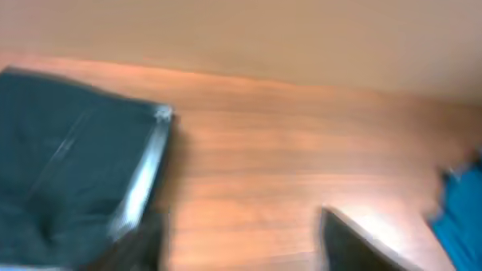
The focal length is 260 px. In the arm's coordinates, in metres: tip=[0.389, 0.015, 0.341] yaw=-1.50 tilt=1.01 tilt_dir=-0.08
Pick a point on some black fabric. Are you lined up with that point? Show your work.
Black fabric: pixel (70, 132)
Spot straight below the gripper: (187, 265)
Gap right in the picture ≈ -0.174 m
Gap up in the picture ≈ 0.144 m
Picture right, in the arm's axes = (cos(yaw), sin(yaw)) = (cos(-1.50), sin(-1.50)) = (0.071, -0.997)
Picture up, in the arm's axes = (-sin(yaw), cos(yaw)) = (0.997, 0.071)
Move = gap right × picture right + gap up × picture up = -0.174 × (0.071, -0.997) + 0.144 × (0.997, 0.071) = (0.131, 0.184) m
Goal = tip + move = (0.389, 0.015) + (0.131, 0.184) = (0.520, 0.199) m
Length of the move = √(0.131² + 0.184²) = 0.226 m
Lined up (within 0.02 m)? 0.226 ≥ 0.02, so no
